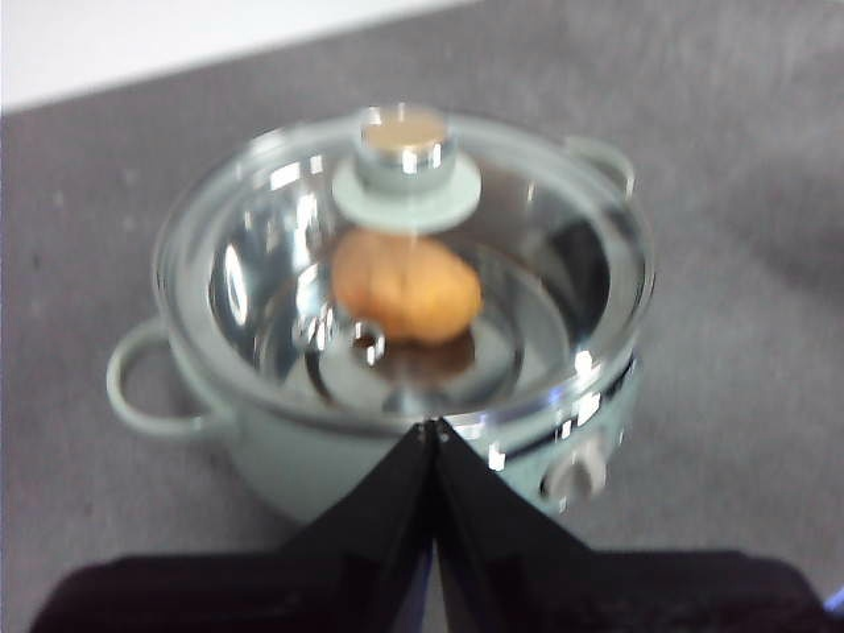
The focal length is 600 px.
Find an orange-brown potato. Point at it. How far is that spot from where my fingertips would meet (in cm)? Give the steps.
Where the fingertips would meet: at (431, 438), depth ~ 13.3 cm
Orange-brown potato: at (406, 285), depth ~ 32.9 cm
Ahead = object depth - fingertip depth = 32.9 - 13.3 = 19.6 cm
Right of the fingertips ~ -1.4 cm
Down from the fingertips ~ -4.4 cm
Straight-line distance = sqrt(ahead**2 + right**2 + down**2) = sqrt(19.6**2 + (-1.4)**2 + (-4.4)**2) = 20.1 cm
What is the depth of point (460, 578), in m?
0.091
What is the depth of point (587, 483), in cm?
29.6
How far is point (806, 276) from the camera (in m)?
0.472
